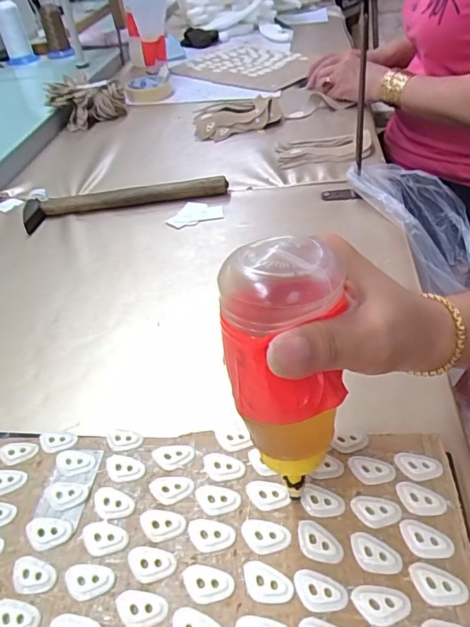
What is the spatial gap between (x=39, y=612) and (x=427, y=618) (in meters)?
0.185

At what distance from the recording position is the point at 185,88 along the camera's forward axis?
37.33 inches

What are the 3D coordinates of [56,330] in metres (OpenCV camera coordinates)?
(-0.162, 0.016, 0.445)

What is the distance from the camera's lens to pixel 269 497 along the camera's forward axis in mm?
273

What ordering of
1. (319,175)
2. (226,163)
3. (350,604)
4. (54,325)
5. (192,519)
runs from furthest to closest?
(226,163), (319,175), (54,325), (192,519), (350,604)

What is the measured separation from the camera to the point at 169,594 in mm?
242

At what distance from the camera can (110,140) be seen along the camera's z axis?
2.592 feet

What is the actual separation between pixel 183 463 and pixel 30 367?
18.5 centimetres

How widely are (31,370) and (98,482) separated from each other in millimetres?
155

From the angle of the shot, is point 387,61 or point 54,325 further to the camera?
point 387,61

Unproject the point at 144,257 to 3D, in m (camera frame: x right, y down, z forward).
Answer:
(-0.097, -0.060, 0.519)

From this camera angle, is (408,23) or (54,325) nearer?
(54,325)

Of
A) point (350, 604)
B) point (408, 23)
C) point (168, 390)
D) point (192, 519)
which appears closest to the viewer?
point (350, 604)

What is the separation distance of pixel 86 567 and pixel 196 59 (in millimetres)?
1093

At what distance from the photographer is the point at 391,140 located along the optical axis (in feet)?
2.794

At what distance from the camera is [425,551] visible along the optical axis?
0.804 feet

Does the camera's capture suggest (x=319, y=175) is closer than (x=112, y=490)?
No

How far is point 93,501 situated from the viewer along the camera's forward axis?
28.2 centimetres

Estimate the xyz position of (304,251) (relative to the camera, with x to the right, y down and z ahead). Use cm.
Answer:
(2.8, -2.5, 19.6)

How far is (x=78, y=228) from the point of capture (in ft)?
1.920

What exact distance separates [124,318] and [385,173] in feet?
1.161

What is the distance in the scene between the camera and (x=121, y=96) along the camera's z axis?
2.837 feet

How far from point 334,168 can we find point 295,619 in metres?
0.527
